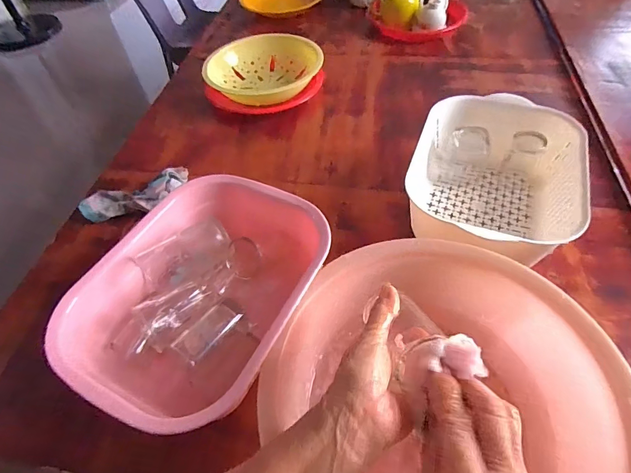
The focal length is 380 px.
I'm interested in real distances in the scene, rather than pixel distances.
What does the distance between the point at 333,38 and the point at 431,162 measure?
1.958 ft

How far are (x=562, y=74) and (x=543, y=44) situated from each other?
0.408ft

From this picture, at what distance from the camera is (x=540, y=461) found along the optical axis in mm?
395

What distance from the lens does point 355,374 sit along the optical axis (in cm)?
27.5

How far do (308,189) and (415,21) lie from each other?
0.614m

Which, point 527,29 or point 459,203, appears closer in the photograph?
point 459,203

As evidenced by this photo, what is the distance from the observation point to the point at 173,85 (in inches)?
36.56

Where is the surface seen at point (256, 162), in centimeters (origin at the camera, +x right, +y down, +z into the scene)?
(-11.3, -14.1, 72.3)

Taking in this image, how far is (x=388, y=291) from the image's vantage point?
325 millimetres

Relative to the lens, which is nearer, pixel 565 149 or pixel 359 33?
pixel 565 149

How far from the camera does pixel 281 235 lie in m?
0.521

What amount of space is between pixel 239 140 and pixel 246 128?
36mm

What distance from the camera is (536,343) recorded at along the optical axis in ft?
1.397

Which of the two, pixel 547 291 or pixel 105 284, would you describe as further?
pixel 105 284

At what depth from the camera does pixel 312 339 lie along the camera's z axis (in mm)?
416

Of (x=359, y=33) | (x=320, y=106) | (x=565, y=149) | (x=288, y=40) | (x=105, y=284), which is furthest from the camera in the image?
(x=359, y=33)

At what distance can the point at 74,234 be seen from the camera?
0.636 m

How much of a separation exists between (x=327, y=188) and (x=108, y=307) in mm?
383

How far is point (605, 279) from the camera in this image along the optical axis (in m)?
0.528

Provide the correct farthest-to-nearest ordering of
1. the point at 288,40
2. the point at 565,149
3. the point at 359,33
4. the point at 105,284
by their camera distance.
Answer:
the point at 359,33 → the point at 288,40 → the point at 565,149 → the point at 105,284

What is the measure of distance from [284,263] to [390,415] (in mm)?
272

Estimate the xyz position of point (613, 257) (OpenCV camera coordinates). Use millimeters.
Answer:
(420, 30, 547)

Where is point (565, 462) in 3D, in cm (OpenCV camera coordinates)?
(23.9, 21.8, 37.1)
